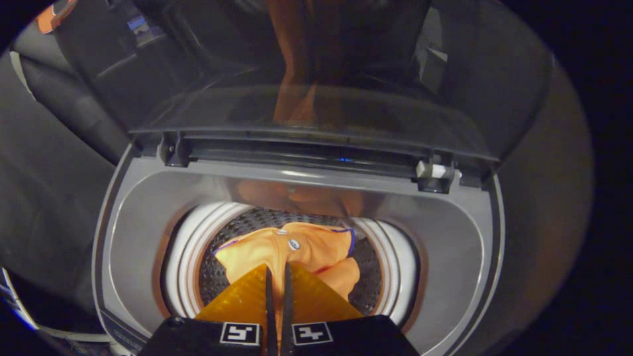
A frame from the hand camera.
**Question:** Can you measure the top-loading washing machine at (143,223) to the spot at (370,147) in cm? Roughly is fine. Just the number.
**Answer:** 23

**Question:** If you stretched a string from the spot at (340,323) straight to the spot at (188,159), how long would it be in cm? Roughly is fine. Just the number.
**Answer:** 19

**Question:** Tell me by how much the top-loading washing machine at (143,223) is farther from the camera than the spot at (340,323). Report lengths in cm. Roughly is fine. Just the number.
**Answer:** 10

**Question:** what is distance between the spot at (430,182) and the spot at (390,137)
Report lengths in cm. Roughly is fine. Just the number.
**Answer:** 5

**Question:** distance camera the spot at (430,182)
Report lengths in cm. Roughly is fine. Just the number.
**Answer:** 15

